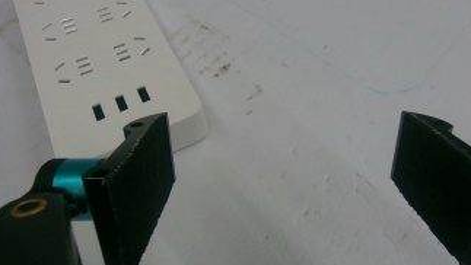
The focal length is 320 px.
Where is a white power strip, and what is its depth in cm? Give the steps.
Pixel: (111, 79)
Edges: (35, 77), (166, 42)
Apparent span = sqrt((166 - 35)^2 + (77 - 42)^2) = 136 px
Actual span ≈ 8.5 cm
Depth = focal length * actual span / apparent span = 320 * 8.5 / 136 = 20.0 cm
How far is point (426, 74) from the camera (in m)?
0.243
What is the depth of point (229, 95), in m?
0.231
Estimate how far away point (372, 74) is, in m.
0.242
